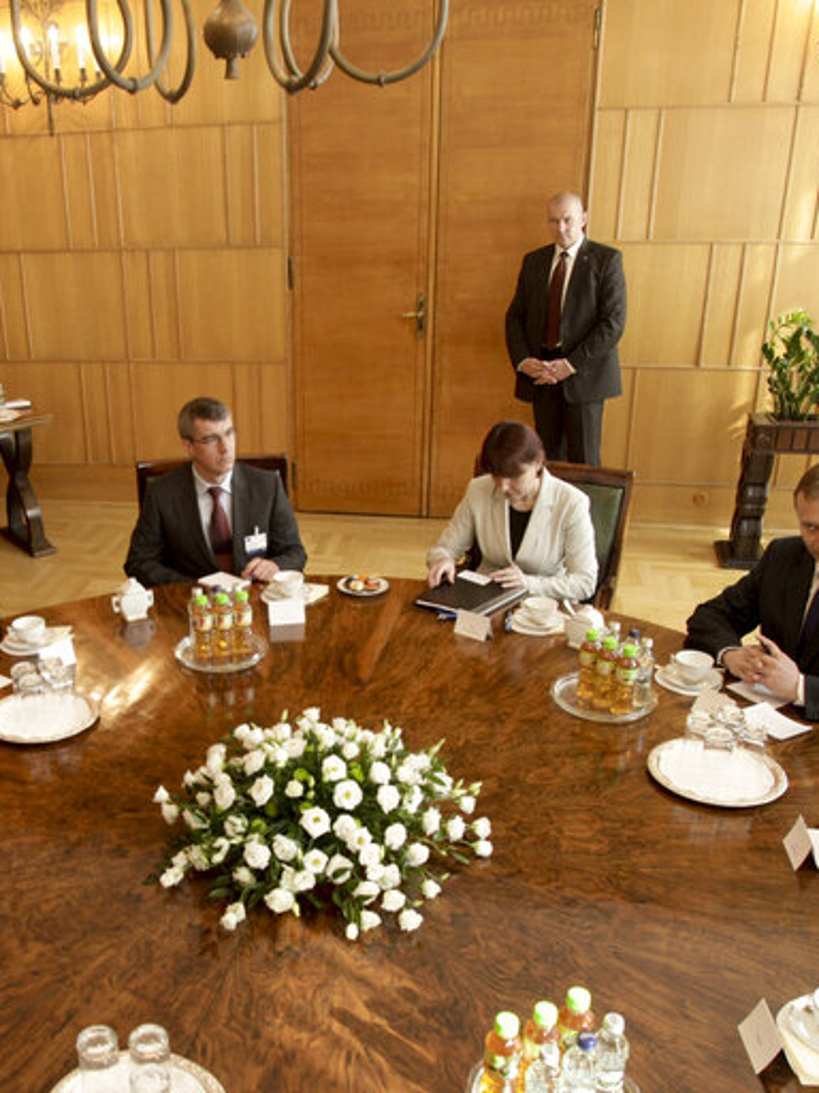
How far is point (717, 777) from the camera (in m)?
2.365
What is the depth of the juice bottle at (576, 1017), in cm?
153.6
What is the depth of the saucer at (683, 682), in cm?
278.7
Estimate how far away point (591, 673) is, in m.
2.689
